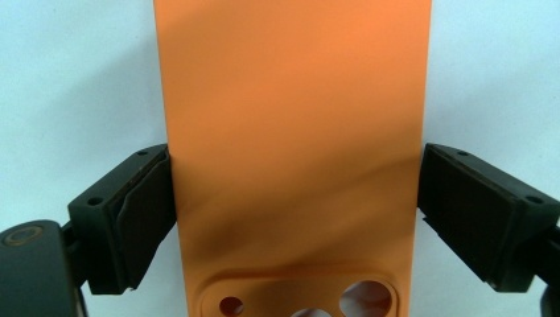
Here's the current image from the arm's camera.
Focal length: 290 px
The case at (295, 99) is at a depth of 7.7 centimetres.
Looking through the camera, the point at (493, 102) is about 9.4 centimetres away.
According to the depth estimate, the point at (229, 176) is 8.1 centimetres from the camera.
